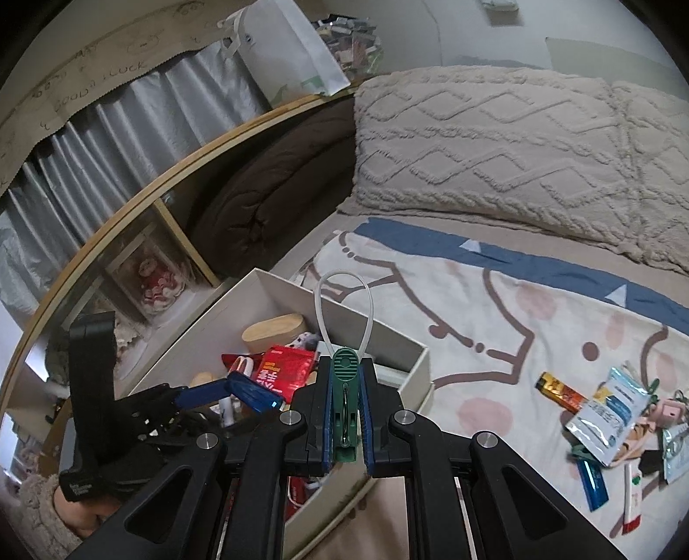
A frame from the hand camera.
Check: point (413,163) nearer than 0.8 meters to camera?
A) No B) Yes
B

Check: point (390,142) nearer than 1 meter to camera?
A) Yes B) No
A

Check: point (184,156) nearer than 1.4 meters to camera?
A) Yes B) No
A

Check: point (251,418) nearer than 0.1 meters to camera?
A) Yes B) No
B

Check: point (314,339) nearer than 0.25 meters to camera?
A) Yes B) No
B

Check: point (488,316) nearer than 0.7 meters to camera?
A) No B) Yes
B

